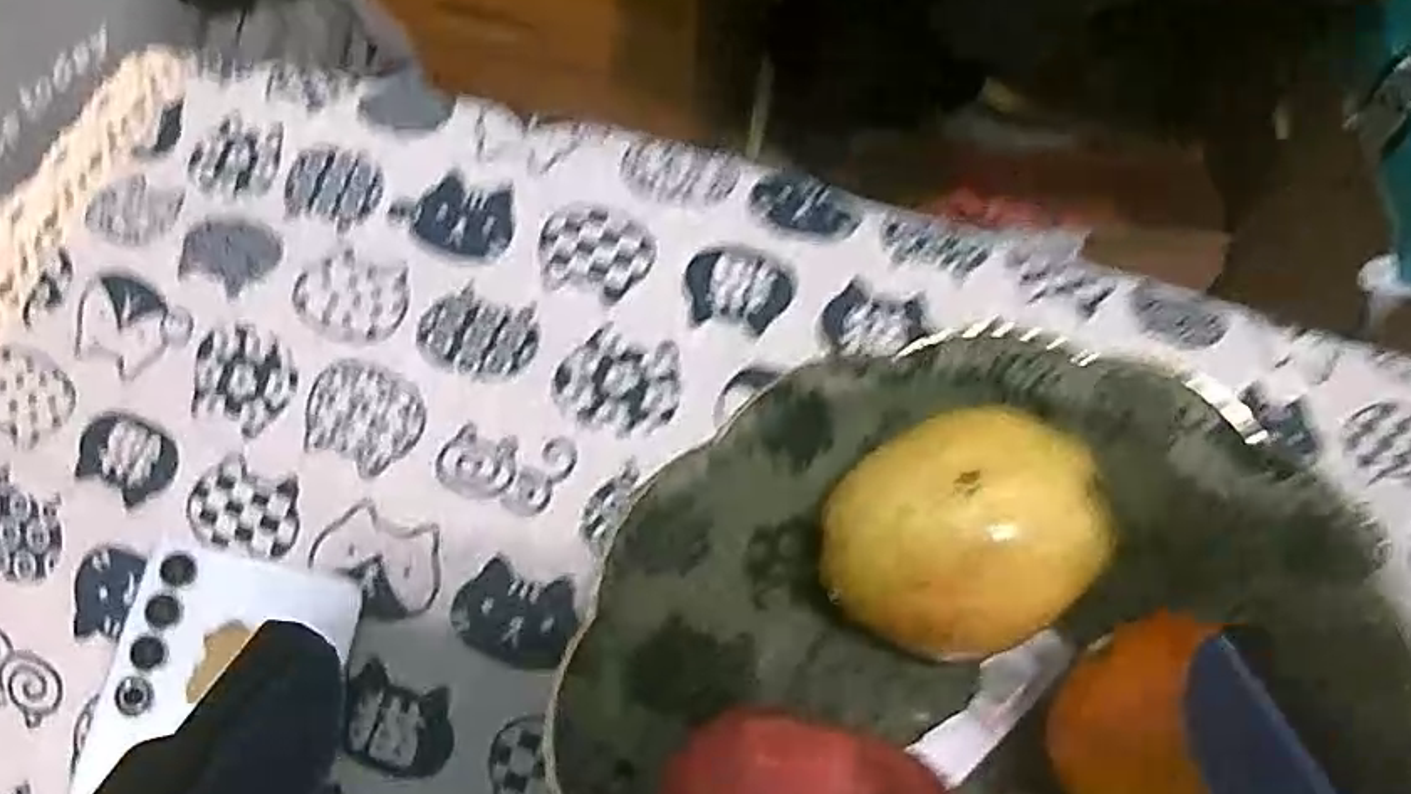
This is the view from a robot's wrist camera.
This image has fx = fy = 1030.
**camera to the orange at pixel (1114, 719) distance pls
Report lengths in cm. Answer in a sentence.**
The distance from the camera to the orange at pixel (1114, 719) is 23.9cm.

**Please work out how wide the yellow fruit at pixel (965, 529) is. Report lengths in cm. Answer in a sentence.**
Side to side, the width of the yellow fruit at pixel (965, 529) is about 8.0cm.

**Looking at this photo, what's the depth of the yellow fruit at pixel (965, 529) (cm)? Answer in a sentence.**
The range from the camera to the yellow fruit at pixel (965, 529) is 25.7cm.

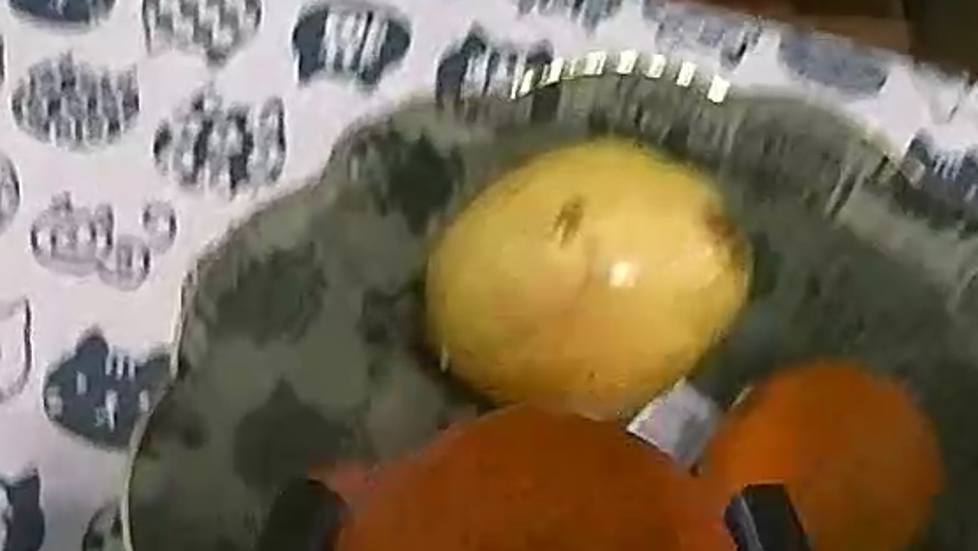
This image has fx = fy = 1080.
**camera to the yellow fruit at pixel (597, 268) distance pls
Report lengths in cm. Answer in a sentence.**
The distance from the camera to the yellow fruit at pixel (597, 268) is 24.8cm.

